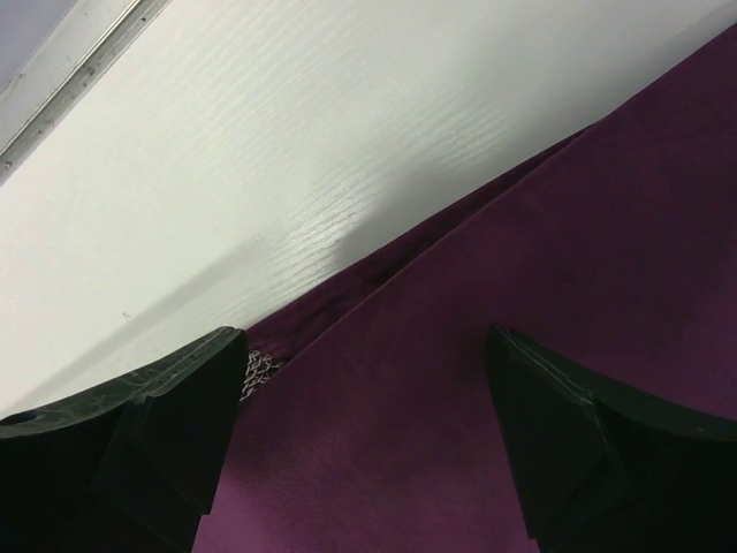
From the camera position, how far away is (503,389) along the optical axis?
0.130 m

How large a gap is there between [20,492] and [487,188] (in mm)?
145

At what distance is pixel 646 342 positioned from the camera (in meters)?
0.140

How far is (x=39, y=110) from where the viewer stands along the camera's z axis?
21.4cm

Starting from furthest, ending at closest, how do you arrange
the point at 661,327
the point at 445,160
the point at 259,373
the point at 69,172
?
the point at 69,172
the point at 259,373
the point at 445,160
the point at 661,327

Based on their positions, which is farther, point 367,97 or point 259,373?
point 259,373

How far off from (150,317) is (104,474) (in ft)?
0.539

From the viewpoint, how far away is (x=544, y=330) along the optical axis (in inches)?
5.67

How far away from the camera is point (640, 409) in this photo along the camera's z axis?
0.256ft

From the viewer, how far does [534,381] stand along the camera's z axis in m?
0.107

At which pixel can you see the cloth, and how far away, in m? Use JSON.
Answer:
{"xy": [519, 288], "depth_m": 0.143}

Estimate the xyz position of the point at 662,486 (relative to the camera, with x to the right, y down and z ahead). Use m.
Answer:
(0.040, 0.029, 0.061)

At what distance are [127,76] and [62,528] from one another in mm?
183

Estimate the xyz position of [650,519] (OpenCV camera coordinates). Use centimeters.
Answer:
(4.1, 3.5, 6.5)

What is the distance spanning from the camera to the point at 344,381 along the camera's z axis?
146mm

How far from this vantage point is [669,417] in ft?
0.242

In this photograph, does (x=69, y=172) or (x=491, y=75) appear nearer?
(x=491, y=75)

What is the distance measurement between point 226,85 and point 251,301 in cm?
9.0
